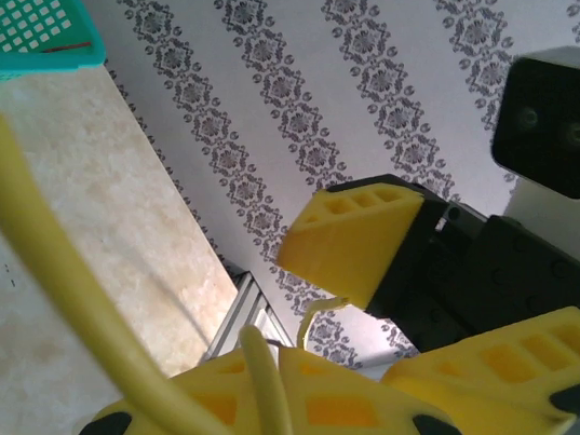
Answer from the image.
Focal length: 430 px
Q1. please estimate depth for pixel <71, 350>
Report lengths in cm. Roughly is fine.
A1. 38

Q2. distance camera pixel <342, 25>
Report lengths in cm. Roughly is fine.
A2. 59

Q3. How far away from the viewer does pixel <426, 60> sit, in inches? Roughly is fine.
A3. 23

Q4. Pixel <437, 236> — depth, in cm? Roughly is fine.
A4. 20

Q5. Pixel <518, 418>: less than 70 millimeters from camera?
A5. No.

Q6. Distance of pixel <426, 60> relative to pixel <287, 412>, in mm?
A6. 614

